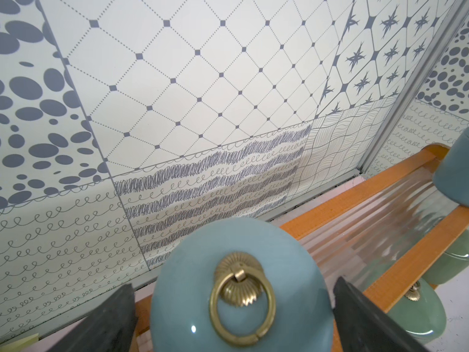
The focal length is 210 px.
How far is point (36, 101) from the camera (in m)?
0.202
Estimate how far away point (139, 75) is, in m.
0.235
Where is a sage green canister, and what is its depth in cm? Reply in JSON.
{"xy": [463, 252], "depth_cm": 28.6}
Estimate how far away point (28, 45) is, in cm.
17.8
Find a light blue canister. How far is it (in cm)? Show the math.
Location: (238, 256)
Opposite edges: (154, 292), (327, 292)
Size in pixels = 327 - 154 = 173 px
Real size: about 7.6 cm
Depth = focal length * real size / size in pixels = 210 * 7.6 / 173 = 9.2 cm
